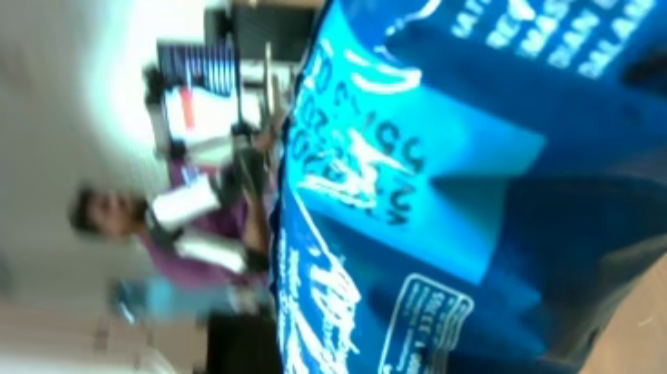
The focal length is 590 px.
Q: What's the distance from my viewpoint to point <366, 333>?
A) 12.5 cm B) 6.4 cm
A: B
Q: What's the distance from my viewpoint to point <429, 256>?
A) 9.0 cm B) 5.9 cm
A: B
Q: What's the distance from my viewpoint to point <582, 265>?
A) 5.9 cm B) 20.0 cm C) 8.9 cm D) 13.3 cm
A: A
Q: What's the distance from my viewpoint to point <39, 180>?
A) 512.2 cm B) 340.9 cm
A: B
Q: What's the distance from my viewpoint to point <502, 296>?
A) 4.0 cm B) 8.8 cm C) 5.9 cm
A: C
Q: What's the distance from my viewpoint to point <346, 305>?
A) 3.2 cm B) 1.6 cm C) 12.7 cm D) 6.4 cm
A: D
